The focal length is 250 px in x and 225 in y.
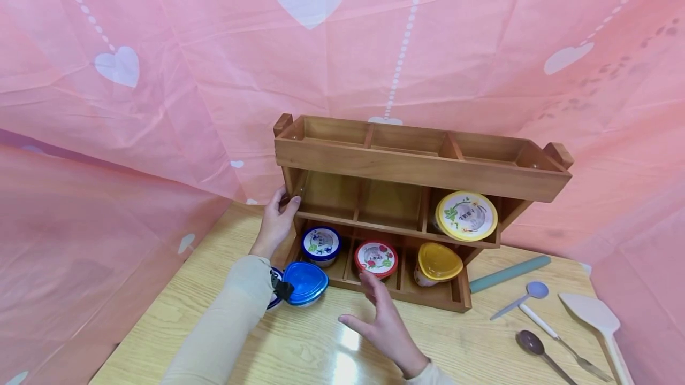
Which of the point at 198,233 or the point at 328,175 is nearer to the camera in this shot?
the point at 328,175

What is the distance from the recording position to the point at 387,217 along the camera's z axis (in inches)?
20.93

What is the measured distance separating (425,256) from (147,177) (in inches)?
22.64

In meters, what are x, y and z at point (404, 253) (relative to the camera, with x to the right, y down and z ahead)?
(0.174, 0.167, 0.625)

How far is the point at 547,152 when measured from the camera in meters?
0.38

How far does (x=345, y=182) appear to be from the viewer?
1.829ft

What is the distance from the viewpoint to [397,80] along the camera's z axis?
375 mm

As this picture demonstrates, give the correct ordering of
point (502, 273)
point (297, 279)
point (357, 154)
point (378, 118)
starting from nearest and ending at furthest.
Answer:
1. point (357, 154)
2. point (378, 118)
3. point (297, 279)
4. point (502, 273)

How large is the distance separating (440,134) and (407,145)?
5.8cm

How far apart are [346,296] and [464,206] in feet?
1.17

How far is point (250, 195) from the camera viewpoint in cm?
66.5

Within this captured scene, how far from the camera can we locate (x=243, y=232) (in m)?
0.72

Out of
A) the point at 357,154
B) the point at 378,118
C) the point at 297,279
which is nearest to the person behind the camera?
the point at 357,154

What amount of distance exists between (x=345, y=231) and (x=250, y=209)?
0.33m

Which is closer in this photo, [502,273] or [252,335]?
[252,335]

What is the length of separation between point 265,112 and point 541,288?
2.509 ft

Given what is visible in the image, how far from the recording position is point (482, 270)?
0.63 meters

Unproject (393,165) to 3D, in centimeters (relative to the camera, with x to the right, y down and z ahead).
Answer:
(8.4, -4.3, 36.0)

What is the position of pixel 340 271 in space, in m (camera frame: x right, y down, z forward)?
(0.018, 0.218, 0.633)

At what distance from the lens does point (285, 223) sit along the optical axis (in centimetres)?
48.1

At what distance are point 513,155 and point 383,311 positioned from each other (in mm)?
365

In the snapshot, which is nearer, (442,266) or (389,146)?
(389,146)

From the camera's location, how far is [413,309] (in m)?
0.59
